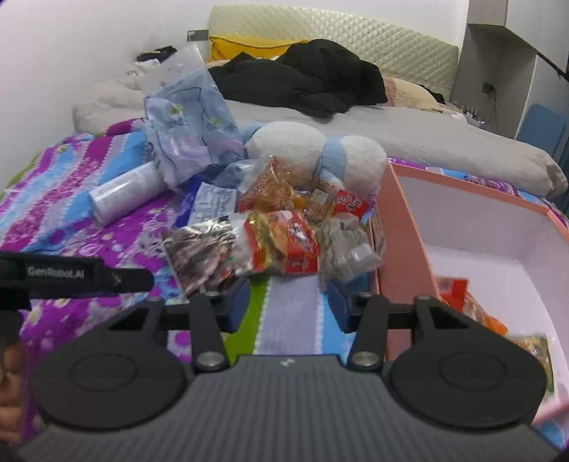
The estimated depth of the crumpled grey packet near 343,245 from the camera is 29.2 cm.
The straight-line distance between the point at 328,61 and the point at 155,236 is 77.0 cm.
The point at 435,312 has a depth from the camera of 7.8 cm.
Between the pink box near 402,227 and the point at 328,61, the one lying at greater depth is the point at 328,61.
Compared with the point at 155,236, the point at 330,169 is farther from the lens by 6.9 cm.
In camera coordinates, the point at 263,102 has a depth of 67.5 cm.
